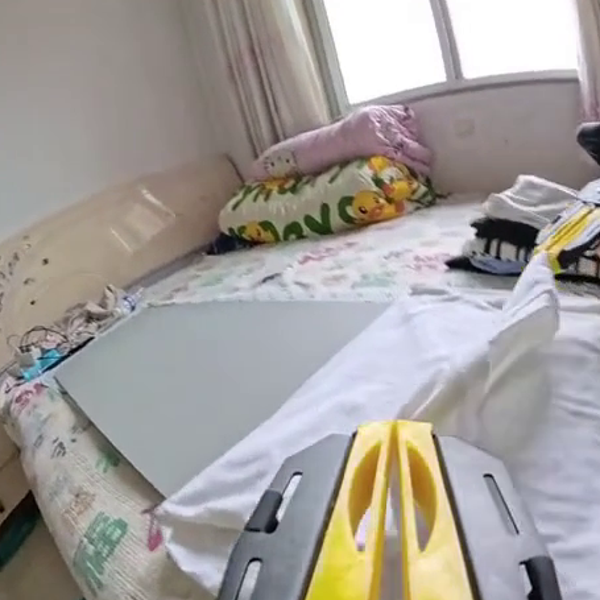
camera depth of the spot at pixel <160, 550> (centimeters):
42.1
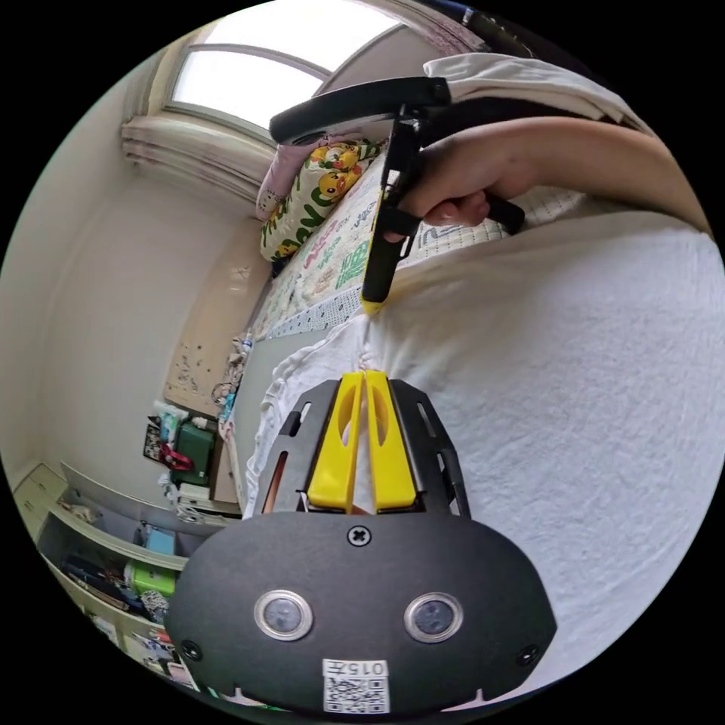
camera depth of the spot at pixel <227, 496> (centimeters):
185.1
